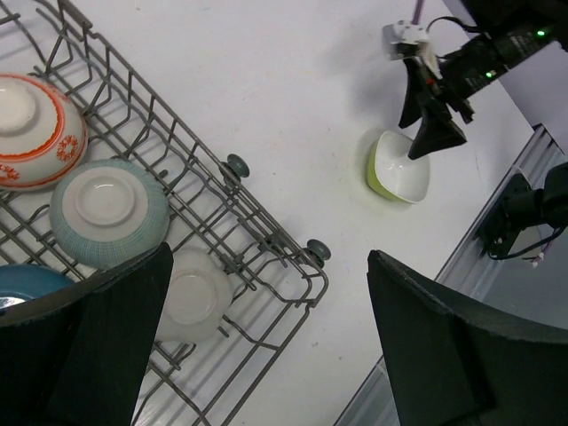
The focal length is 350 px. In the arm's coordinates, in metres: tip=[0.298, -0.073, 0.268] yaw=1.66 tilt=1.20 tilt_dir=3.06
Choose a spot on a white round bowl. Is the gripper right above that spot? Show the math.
White round bowl: at (42, 124)
Spot straight below the gripper: (189, 288)
Gap right in the picture: about -0.143 m
Gap up in the picture: about 0.133 m
Picture right, in the arm's axes = (cos(yaw), sin(yaw)) = (cos(1.66), sin(1.66)) = (-0.089, 0.996)
Picture up, in the arm's axes = (-sin(yaw), cos(yaw)) = (-0.996, -0.089)
Move = gap right * picture right + gap up * picture up = -0.143 * (-0.089, 0.996) + 0.133 * (-0.996, -0.089) = (-0.120, -0.154) m
Goal = tip + move = (0.298, -0.073) + (-0.120, -0.154) = (0.178, -0.227) m
Length of the move = sqrt((-0.120)^2 + (-0.154)^2) = 0.195 m
Lined up (within 0.02 m)? 0.195 >= 0.02, so no
